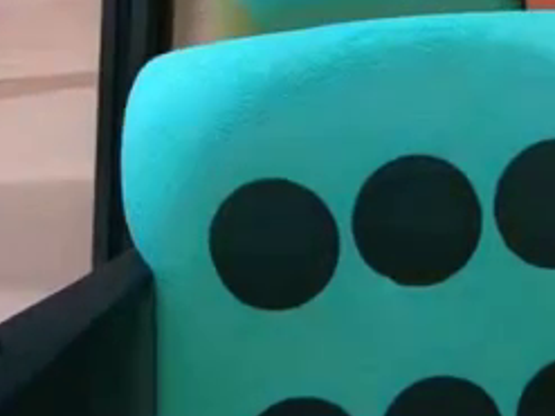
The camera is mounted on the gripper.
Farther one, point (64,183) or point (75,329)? point (64,183)
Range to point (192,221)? 9.6 cm
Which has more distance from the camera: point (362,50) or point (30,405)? point (362,50)
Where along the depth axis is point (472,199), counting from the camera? 9.2 cm
